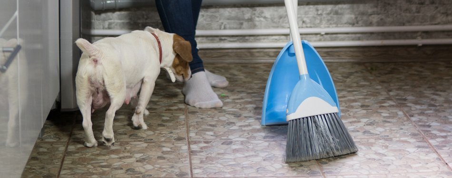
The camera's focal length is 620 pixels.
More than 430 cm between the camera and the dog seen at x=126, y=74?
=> Nope.
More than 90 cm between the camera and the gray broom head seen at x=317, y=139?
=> Yep.
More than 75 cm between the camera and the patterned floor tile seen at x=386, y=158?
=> Yep.
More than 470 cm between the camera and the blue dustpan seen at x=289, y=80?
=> Nope.
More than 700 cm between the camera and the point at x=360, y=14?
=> Nope.
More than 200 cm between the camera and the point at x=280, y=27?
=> Yep.
